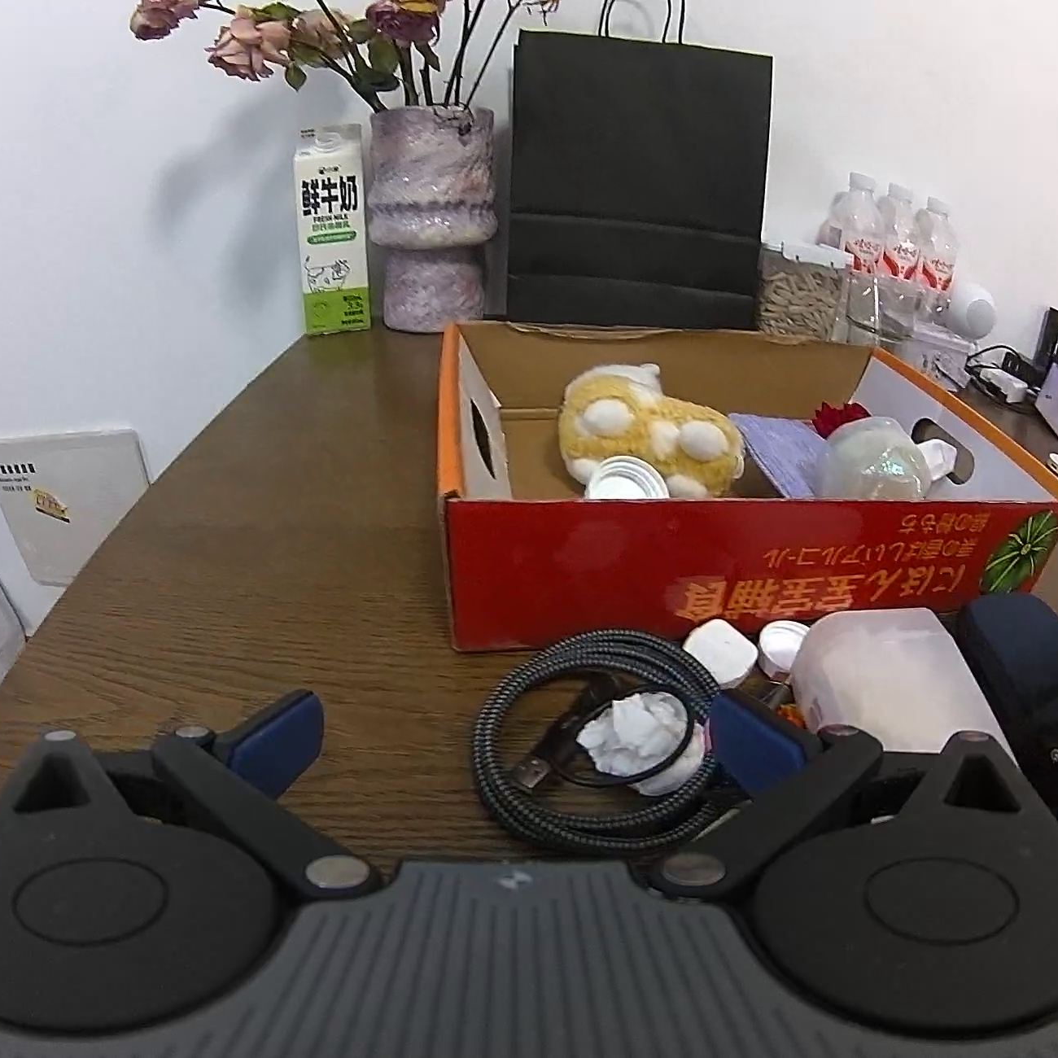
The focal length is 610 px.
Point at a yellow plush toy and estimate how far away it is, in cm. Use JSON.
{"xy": [644, 435], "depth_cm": 30.8}
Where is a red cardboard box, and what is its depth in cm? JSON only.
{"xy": [726, 570], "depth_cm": 21.9}
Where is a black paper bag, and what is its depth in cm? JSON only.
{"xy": [636, 179], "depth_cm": 50.6}
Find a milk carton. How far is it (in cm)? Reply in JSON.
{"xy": [331, 232], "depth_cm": 55.2}
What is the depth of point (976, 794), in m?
0.072
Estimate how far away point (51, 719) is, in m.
0.195
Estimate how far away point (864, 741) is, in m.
0.086
